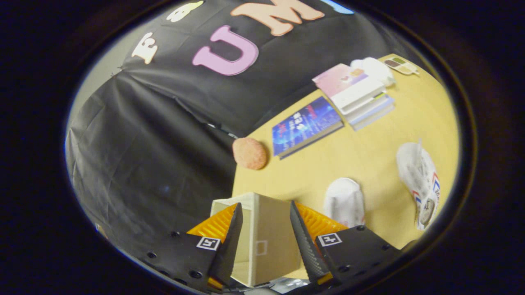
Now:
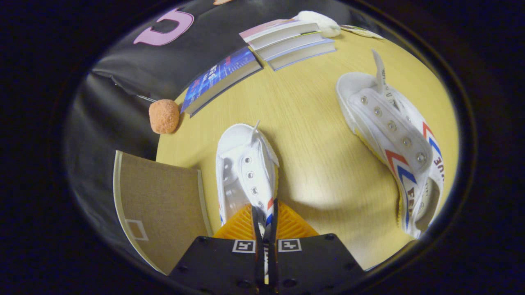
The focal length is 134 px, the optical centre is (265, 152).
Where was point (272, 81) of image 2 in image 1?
[354, 140]
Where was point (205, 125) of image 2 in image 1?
[301, 169]
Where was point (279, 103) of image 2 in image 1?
[361, 160]
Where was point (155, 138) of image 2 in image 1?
[231, 168]
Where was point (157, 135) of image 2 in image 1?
[234, 165]
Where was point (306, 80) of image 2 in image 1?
[376, 142]
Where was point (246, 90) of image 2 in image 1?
[336, 146]
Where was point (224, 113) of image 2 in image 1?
[320, 162]
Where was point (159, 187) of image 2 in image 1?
[278, 217]
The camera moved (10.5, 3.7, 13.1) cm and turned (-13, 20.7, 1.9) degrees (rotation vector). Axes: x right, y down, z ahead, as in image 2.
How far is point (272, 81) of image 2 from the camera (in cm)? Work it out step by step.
In image 1: (354, 140)
Lens distortion: too large to triangulate
Estimated depth ≈ 22.3 cm
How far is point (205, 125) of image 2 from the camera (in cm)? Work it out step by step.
In image 1: (301, 169)
Lens distortion: too large to triangulate
Estimated depth ≈ 29.3 cm
